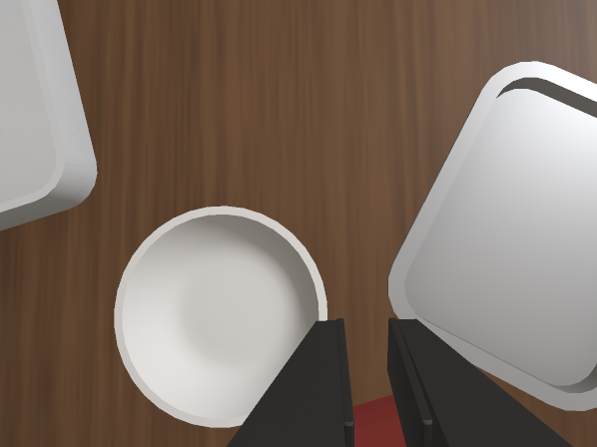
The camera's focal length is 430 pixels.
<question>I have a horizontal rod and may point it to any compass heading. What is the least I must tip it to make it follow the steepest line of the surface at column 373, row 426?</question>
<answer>Approx. 90°.</answer>
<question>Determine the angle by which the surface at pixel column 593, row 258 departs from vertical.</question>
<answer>Approx. 90°.</answer>
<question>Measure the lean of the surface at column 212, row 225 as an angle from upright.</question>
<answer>Approx. 35°.</answer>
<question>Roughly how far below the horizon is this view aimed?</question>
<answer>Approx. 78°.</answer>
